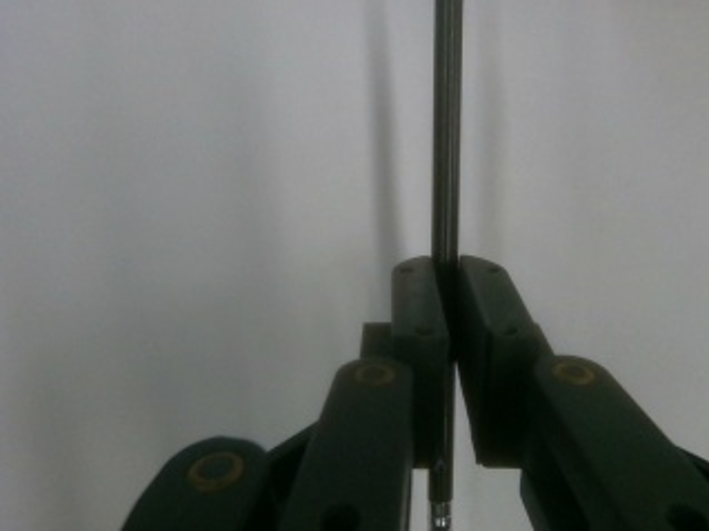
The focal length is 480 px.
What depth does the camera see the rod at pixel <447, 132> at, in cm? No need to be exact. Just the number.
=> 9
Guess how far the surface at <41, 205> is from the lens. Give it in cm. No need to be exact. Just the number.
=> 13
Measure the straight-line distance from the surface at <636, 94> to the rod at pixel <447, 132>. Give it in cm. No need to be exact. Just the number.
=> 8
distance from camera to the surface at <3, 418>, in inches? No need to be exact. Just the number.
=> 5
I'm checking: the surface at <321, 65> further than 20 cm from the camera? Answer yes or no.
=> No.
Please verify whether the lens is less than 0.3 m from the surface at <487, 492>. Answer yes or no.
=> Yes.
